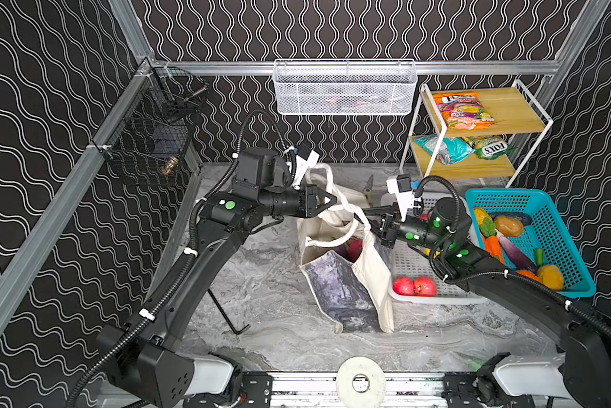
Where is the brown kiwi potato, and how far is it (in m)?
(513, 229), 1.000 m
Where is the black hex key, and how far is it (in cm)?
(211, 292), 91.3 cm
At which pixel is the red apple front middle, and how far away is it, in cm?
(424, 286), 86.7 cm
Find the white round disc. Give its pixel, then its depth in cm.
(358, 402), 74.2 cm
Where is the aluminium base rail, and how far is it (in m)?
(309, 392), 0.772 m
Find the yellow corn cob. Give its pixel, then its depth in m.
(481, 213), 1.021 m
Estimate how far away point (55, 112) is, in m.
0.625
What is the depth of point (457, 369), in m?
0.797
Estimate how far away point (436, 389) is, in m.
0.772
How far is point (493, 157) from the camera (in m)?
1.010
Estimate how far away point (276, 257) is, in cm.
98.5
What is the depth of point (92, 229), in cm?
73.4
